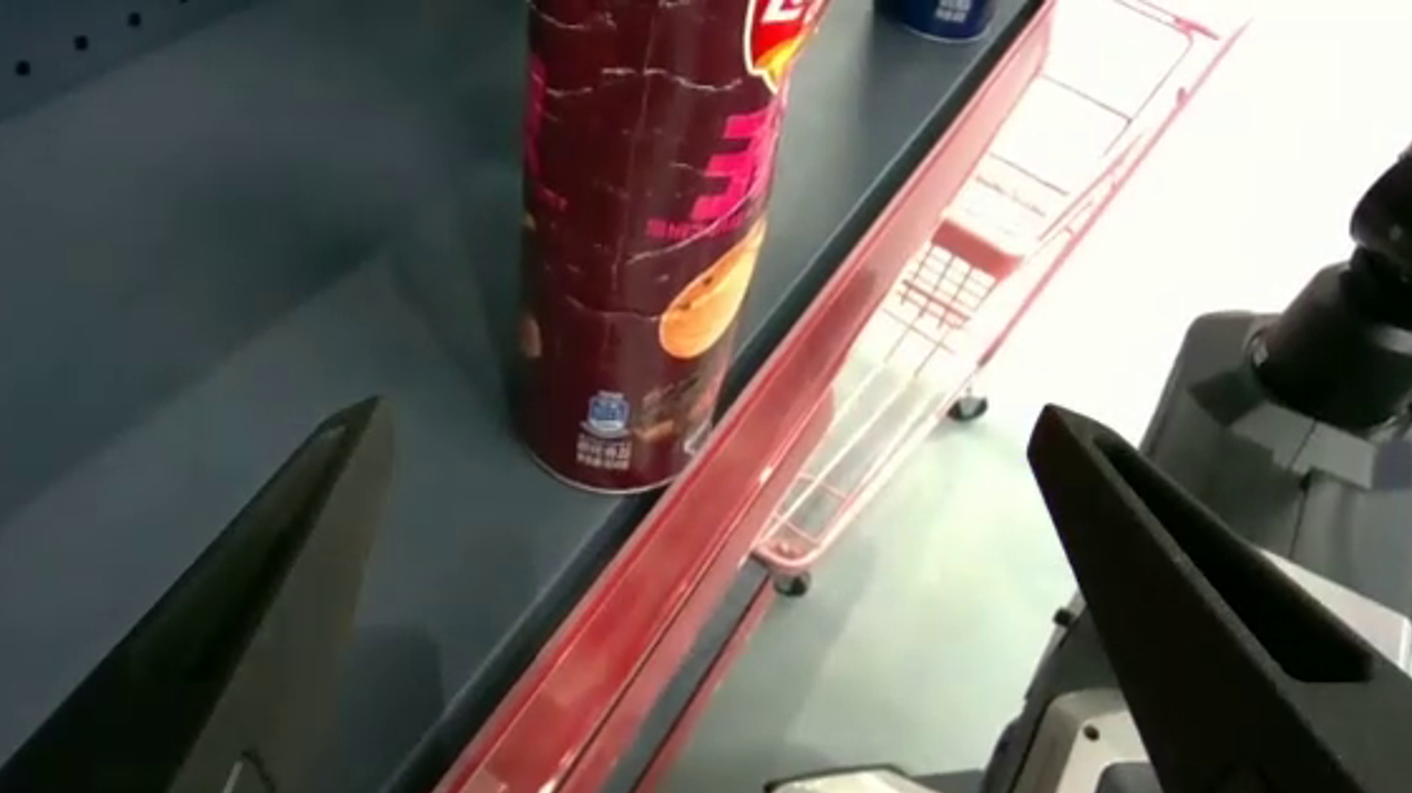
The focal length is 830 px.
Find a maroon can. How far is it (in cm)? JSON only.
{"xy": [653, 74], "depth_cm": 15.5}
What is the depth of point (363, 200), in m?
0.325
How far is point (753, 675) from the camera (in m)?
1.217
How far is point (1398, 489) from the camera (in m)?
0.471
